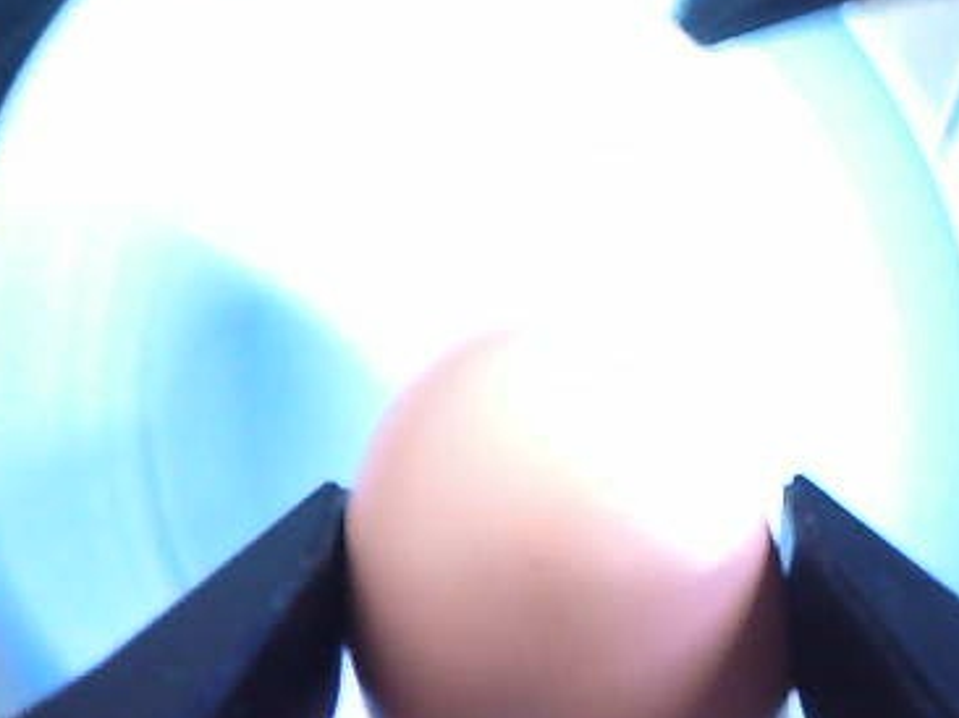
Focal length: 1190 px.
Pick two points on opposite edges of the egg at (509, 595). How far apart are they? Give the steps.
True size ~ 4.0 cm
Edges: (354, 601), (781, 586)
Size in pixels = sqrt((781 - 354)**2 + (601 - 586)**2) = 427 px
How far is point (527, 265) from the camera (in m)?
0.235
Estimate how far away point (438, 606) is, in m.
0.102
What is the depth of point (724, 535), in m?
0.108
